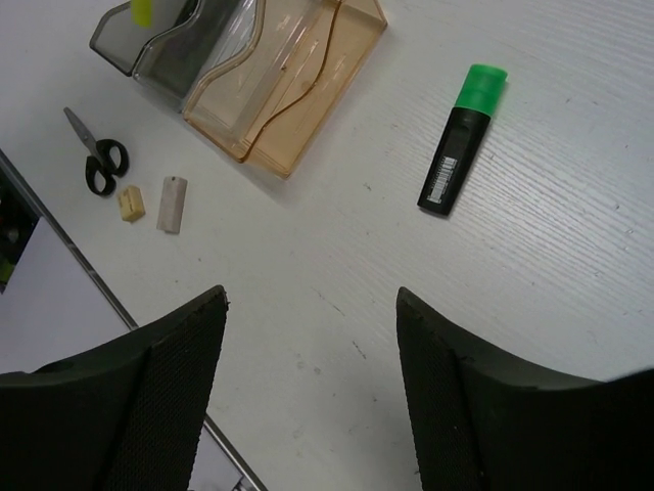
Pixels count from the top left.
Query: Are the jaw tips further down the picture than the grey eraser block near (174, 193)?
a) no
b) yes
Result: b) yes
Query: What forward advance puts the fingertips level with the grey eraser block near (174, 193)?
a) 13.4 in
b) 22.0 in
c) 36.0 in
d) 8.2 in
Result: d) 8.2 in
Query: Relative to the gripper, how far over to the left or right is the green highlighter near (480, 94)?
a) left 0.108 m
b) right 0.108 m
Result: b) right 0.108 m
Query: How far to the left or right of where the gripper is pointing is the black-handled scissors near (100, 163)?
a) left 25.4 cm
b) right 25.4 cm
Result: a) left 25.4 cm
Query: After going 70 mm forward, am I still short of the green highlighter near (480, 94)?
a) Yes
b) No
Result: a) Yes
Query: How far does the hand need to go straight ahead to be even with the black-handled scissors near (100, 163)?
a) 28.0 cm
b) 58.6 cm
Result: a) 28.0 cm
